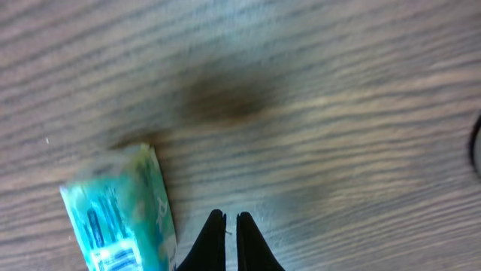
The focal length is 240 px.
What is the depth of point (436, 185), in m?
0.149
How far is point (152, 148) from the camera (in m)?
0.136
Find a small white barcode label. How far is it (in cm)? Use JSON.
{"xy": [117, 257], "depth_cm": 10.1}
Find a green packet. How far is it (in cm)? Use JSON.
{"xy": [114, 195], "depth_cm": 9.7}
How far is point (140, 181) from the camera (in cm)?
10.9
